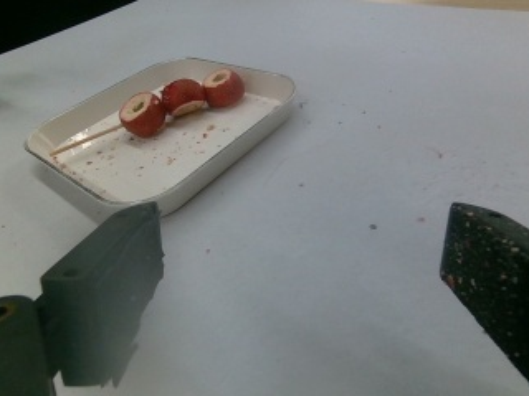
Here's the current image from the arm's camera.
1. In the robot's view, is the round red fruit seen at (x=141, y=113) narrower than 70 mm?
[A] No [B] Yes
B
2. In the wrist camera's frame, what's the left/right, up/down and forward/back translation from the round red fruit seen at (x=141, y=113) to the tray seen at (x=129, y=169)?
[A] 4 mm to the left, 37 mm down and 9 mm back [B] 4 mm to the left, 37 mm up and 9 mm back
A
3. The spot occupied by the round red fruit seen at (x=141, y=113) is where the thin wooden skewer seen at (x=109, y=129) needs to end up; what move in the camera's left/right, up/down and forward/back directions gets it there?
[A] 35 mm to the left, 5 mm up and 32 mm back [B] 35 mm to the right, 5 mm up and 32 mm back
B
